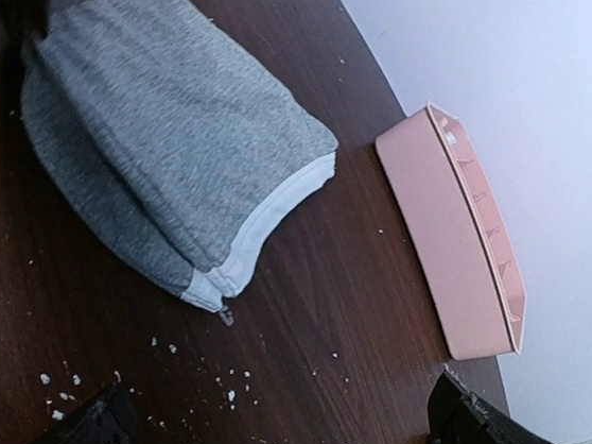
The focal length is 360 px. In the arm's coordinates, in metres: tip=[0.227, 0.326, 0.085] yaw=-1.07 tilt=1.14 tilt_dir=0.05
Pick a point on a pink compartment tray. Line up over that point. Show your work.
Pink compartment tray: pixel (427, 155)
Where the gripper would land: (165, 407)
Gap right in the picture: about 0.228 m
Gap up in the picture: about 0.238 m
Picture right, in the arm's axes = (cos(yaw), sin(yaw)) = (cos(-1.07), sin(-1.07)) = (0.480, -0.877)
Picture up, in the arm's axes = (-sin(yaw), cos(yaw)) = (0.877, 0.480)
Move = gap right * picture right + gap up * picture up = 0.228 * (0.480, -0.877) + 0.238 * (0.877, 0.480) = (0.318, -0.086) m
Goal = tip + move = (0.227, 0.326) + (0.318, -0.086) = (0.545, 0.240) m
Length of the move = sqrt(0.318^2 + (-0.086)^2) = 0.329 m
Lined up already (within 0.02 m)? 0.329 >= 0.02, so no
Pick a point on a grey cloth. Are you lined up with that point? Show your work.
Grey cloth: pixel (207, 139)
Where the gripper would land: (165, 407)
Gap right in the picture: about -0.002 m
Gap up in the picture: about 0.142 m
Picture right, in the arm's axes = (cos(yaw), sin(yaw)) = (cos(-1.07), sin(-1.07)) = (0.480, -0.877)
Picture up, in the arm's axes = (-sin(yaw), cos(yaw)) = (0.877, 0.480)
Move = gap right * picture right + gap up * picture up = -0.002 * (0.480, -0.877) + 0.142 * (0.877, 0.480) = (0.124, 0.070) m
Goal = tip + move = (0.227, 0.326) + (0.124, 0.070) = (0.351, 0.396) m
Length of the move = sqrt(0.124^2 + 0.070^2) = 0.142 m
Lined up (within 0.02 m)? 0.142 >= 0.02, so no
